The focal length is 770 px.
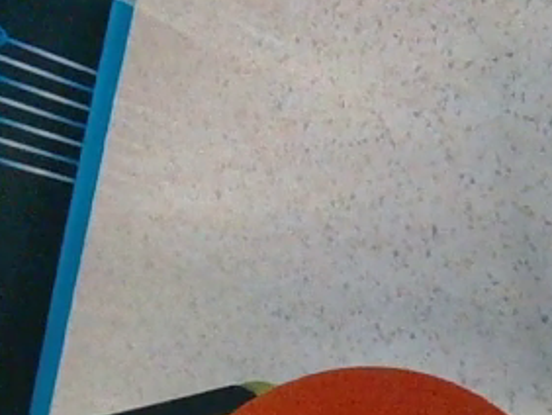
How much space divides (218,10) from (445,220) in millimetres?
315

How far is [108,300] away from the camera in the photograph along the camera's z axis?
2.134 ft

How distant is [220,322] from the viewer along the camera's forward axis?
50.1 centimetres

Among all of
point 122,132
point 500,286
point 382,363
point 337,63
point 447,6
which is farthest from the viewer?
point 122,132

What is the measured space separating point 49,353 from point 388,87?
482 mm

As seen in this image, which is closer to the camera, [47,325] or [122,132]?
[122,132]

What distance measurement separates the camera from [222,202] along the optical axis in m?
0.54

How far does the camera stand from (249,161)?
520mm

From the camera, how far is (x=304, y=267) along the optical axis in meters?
0.44

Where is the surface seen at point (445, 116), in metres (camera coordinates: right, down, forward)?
(0.084, -0.045, 0.381)

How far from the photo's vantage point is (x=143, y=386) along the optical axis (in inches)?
22.23

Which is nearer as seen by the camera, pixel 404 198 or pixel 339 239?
pixel 404 198

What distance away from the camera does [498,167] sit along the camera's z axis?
34.5 centimetres

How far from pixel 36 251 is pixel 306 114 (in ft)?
1.31

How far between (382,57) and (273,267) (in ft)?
0.45

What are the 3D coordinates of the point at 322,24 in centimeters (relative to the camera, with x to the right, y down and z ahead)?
(3.0, -11.1, 49.3)

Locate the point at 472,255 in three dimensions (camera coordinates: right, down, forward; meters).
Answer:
(0.089, 0.021, 0.343)

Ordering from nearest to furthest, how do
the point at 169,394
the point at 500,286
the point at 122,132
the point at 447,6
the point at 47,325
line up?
the point at 500,286, the point at 447,6, the point at 169,394, the point at 122,132, the point at 47,325

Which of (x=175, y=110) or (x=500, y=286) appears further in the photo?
(x=175, y=110)

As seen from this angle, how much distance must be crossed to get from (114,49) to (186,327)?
0.38 m

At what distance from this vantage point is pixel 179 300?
552mm

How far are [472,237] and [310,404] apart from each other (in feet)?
0.92

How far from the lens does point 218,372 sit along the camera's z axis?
489mm
